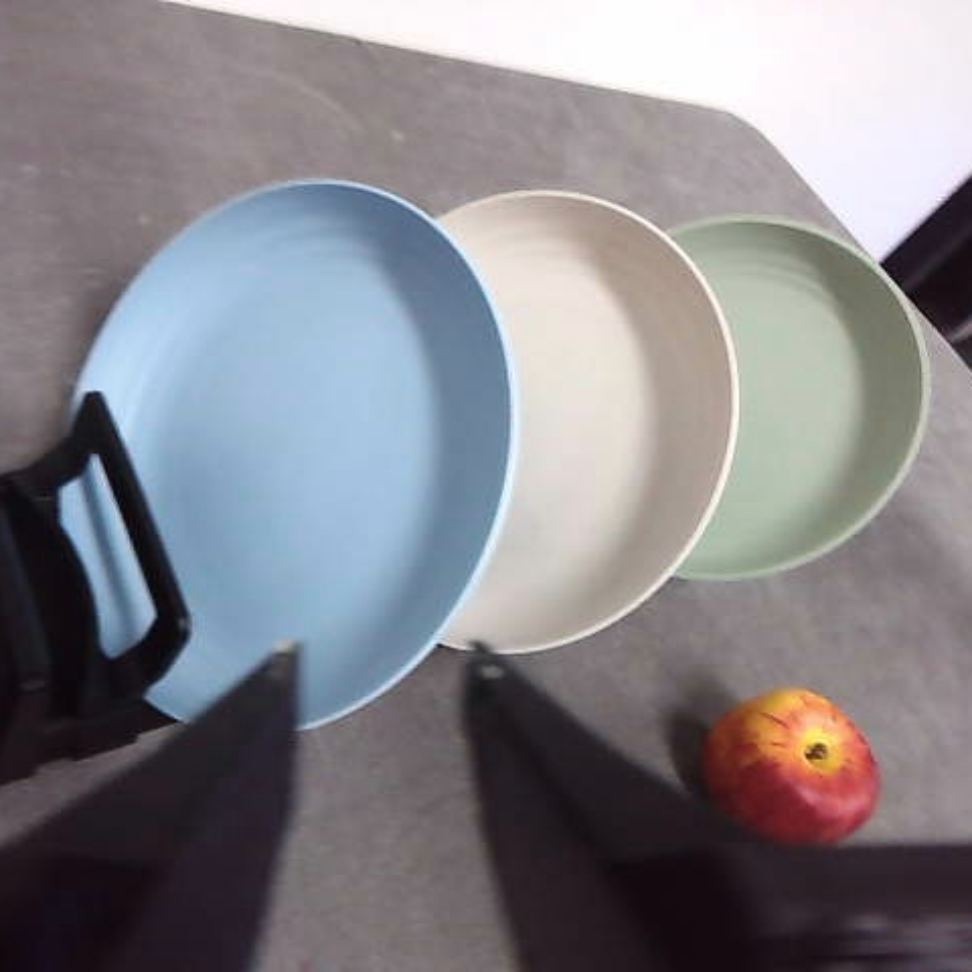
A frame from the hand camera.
[request] Would taping a card over the right half of the image leave the apple mostly uncovered?
[reply] no
[request] From the wrist camera's view, which side of the apple faces toward the gripper: right or left?
[reply] left
